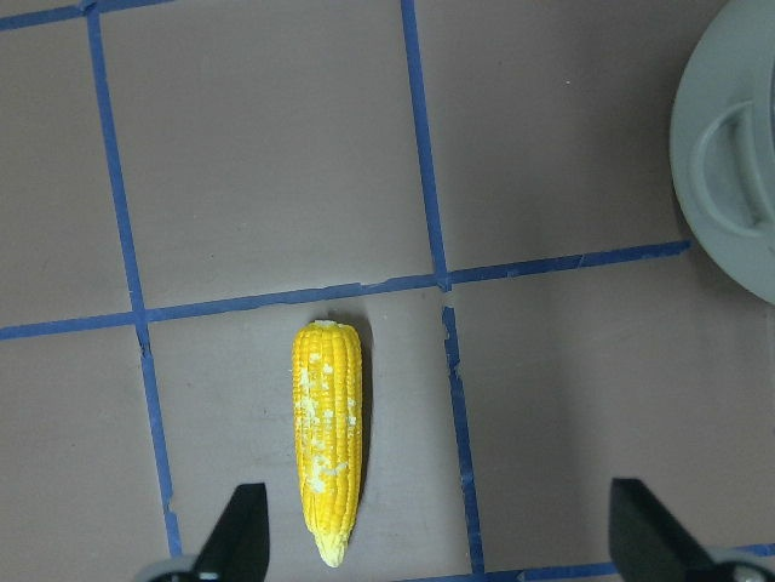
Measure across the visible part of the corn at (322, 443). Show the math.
Real span ≈ 4.6 cm
Endpoints: (296, 443), (361, 443)
Apparent span = 361 - 296 = 65 px
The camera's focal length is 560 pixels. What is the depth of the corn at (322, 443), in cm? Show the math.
Distance from the camera = focal length · real span / apparent span = 560 · 4.6 / 65 = 39.6 cm
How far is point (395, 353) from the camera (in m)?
0.43
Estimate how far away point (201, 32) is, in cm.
42.4
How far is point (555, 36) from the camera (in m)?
0.41
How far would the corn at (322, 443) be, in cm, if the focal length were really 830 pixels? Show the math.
Distance from the camera = focal length · real span / apparent span = 830 · 4.6 / 65 = 58.7 cm
